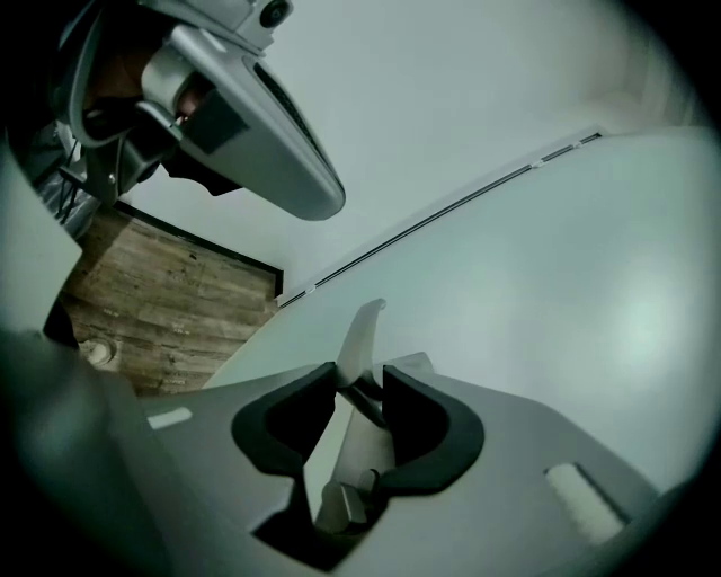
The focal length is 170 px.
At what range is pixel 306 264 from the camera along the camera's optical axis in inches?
41.60

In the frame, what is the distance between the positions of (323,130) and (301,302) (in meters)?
0.870

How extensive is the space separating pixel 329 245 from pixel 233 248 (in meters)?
0.664

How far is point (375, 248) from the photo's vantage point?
2.555 ft

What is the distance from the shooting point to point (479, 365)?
438mm

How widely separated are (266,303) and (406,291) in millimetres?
941

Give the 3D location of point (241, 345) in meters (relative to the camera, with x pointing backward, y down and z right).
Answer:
(-0.833, 0.344, -0.689)

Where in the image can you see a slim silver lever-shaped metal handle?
(364, 334)

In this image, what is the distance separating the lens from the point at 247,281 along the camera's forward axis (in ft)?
3.359

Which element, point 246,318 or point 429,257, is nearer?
point 429,257

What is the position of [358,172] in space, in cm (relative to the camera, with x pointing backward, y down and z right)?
(-67.6, -50.2, -1.1)

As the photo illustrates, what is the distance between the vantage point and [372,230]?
2.698 ft

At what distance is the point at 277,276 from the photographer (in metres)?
1.222

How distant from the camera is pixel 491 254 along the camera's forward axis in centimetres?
50.1

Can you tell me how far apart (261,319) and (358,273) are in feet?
2.376

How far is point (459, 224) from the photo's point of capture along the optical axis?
59.0cm

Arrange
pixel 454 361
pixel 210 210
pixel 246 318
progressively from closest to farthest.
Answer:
pixel 454 361 < pixel 210 210 < pixel 246 318

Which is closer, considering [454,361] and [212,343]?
[454,361]
